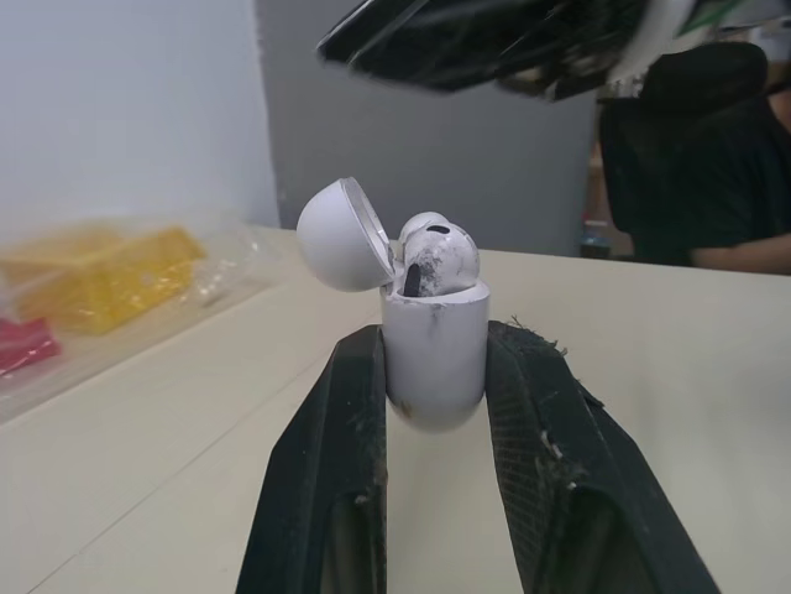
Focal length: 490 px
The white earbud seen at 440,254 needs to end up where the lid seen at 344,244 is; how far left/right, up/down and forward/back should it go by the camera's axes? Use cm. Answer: left by 1.6 / up by 0.1 / back by 0.4
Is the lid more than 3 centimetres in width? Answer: No
